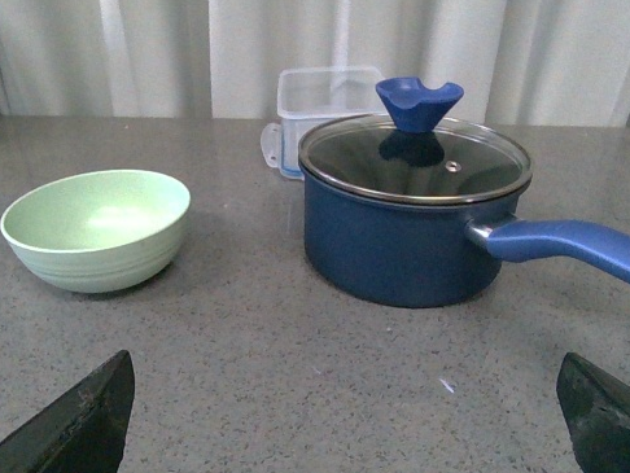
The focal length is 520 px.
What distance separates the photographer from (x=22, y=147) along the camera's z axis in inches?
25.81

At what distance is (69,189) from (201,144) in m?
0.27

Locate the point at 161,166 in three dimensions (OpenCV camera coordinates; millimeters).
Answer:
(-180, -82, 598)

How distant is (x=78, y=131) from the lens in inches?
27.92

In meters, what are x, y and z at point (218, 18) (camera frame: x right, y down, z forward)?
(-0.129, -0.290, 0.687)

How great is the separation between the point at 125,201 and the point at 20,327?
0.445ft

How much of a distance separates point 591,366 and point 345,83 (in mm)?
677

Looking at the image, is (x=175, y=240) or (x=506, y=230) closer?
(x=506, y=230)

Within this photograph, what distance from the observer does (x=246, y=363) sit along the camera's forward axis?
0.32 meters

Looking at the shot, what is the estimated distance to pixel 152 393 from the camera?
0.29 meters

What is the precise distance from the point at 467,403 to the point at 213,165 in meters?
0.41

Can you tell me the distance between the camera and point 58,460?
0.232 ft

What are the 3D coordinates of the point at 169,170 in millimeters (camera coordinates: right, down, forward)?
(-168, -76, 590)

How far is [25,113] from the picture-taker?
0.76 m

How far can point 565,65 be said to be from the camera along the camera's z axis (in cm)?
72.0

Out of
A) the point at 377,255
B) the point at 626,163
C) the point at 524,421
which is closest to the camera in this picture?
the point at 524,421

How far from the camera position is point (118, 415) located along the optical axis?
0.09 m

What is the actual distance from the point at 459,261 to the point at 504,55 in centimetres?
49.1

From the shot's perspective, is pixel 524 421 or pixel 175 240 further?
pixel 175 240

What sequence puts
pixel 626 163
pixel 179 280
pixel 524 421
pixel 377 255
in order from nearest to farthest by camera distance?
pixel 524 421, pixel 377 255, pixel 179 280, pixel 626 163

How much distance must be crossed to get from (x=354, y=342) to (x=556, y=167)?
409 mm

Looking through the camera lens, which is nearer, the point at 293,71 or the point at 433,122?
the point at 433,122

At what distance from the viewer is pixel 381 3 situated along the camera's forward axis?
2.219 ft
